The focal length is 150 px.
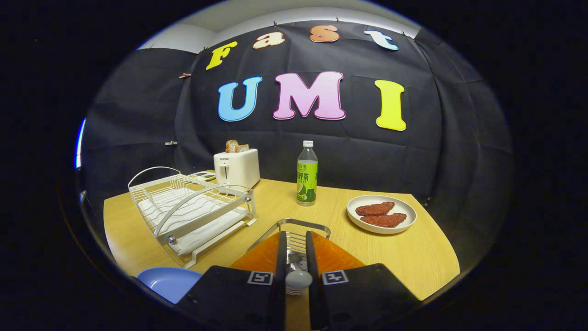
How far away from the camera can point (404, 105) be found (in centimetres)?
52.8

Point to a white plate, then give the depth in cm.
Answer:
(381, 214), 33.1 cm

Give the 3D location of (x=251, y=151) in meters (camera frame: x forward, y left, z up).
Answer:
(0.565, 0.183, 0.091)

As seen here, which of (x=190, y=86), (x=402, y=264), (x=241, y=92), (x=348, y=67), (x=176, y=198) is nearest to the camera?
(x=402, y=264)

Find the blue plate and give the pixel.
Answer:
(167, 281)

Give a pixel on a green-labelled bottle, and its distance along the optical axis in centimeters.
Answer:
(307, 177), 41.6 centimeters

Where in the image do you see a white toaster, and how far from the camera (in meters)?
(236, 168), 0.467 meters

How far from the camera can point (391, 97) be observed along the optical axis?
538 mm

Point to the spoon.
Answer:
(297,279)

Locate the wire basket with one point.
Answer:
[303,223]

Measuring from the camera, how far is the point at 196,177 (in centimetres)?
63.2

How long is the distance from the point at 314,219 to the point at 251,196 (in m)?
0.17

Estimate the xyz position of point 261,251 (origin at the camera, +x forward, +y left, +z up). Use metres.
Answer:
(0.100, 0.029, -0.071)

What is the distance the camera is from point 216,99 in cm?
75.4

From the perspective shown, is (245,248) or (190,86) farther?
(190,86)

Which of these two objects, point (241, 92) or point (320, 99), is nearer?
point (320, 99)

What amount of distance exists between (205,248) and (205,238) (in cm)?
3.4

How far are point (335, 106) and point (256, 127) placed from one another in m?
0.41

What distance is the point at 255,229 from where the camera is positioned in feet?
1.03

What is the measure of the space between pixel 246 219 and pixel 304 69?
80.2cm

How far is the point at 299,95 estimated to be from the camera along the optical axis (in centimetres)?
64.1

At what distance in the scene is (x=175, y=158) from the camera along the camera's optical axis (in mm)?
866

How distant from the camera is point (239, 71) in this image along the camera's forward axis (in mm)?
677
